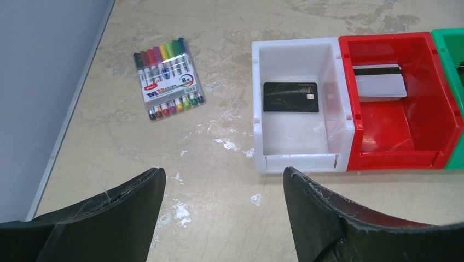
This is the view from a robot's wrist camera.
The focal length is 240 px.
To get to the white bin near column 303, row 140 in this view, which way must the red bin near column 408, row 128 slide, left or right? Left
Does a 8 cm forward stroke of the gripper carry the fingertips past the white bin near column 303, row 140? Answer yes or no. No
